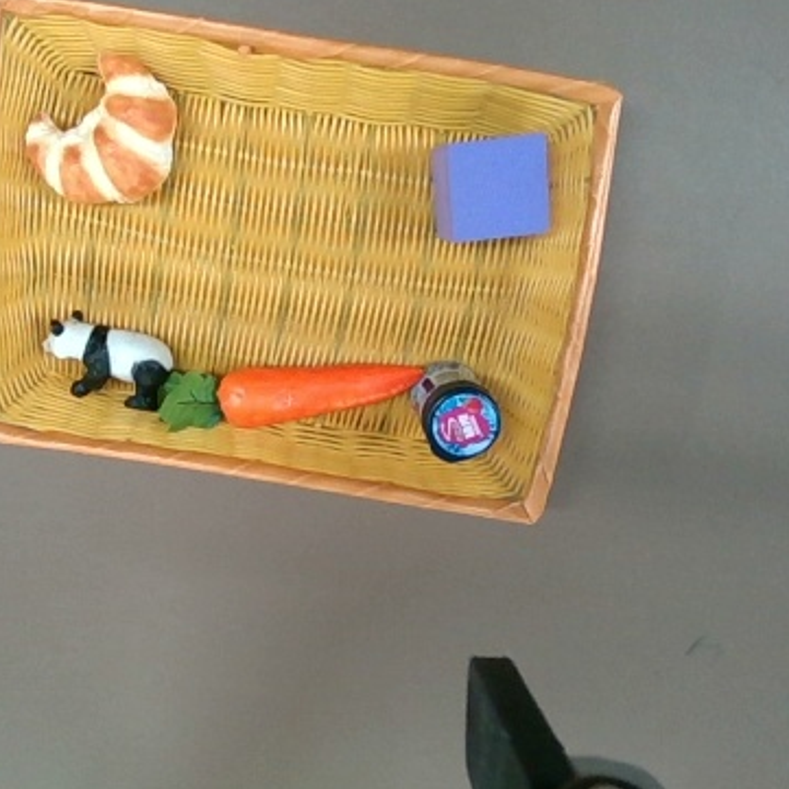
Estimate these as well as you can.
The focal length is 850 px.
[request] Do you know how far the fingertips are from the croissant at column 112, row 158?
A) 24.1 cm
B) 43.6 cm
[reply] B)
